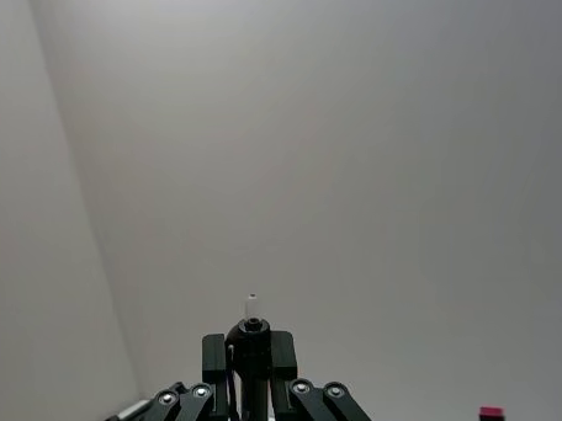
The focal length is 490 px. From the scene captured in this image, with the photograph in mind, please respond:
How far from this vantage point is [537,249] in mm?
460

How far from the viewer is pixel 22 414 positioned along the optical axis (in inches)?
28.03

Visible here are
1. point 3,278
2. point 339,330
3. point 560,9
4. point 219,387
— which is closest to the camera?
point 219,387

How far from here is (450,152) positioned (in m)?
0.49

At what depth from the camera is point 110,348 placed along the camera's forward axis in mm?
860

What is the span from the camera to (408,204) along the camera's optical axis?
0.53 metres

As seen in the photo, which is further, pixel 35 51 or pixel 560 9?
pixel 35 51

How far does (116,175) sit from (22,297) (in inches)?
9.82

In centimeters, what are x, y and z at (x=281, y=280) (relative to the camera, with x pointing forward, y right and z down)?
(64.6, 0.0, 9.2)

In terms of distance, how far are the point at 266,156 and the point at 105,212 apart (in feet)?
1.31

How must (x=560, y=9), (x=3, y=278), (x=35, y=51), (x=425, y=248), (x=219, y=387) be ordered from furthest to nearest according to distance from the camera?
(x=35, y=51) → (x=3, y=278) → (x=425, y=248) → (x=560, y=9) → (x=219, y=387)

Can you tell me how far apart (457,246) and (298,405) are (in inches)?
15.62

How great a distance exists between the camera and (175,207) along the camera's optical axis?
740 mm

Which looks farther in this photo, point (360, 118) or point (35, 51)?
point (35, 51)

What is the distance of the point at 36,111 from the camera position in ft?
2.60

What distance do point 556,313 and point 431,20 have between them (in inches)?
11.56

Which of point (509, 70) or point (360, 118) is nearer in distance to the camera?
point (509, 70)

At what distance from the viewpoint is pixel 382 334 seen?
0.58 meters

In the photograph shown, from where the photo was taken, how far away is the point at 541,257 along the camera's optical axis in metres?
0.46

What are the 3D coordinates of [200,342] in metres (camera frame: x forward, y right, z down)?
(0.772, -0.130, 0.212)

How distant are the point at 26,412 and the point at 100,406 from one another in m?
0.14

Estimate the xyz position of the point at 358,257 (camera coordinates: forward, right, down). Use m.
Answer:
(0.576, 0.088, 0.055)

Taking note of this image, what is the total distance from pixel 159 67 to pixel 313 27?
26.2cm
